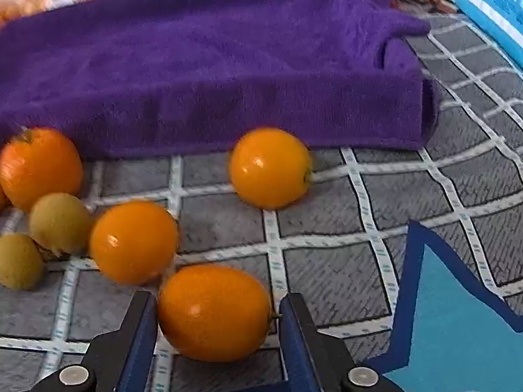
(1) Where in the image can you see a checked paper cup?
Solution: Not in frame.
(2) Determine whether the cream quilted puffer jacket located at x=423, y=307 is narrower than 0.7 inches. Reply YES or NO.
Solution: Not in the image.
